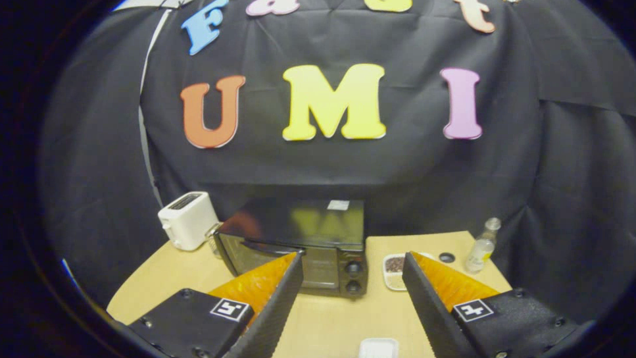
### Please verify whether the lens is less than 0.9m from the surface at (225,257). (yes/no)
Yes

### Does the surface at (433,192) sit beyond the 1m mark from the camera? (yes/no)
No

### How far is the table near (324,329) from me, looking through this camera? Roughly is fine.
Its depth is about 0.35m.

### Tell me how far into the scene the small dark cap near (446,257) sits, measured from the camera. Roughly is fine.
0.51m or so.

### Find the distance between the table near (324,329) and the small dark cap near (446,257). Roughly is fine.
They're about 0.43m apart.

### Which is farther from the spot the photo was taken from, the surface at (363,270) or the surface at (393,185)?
The more distant is the surface at (393,185).

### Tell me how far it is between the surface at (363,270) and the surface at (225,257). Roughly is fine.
Estimated: 0.32m.

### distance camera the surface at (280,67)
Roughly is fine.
That's 0.67m.

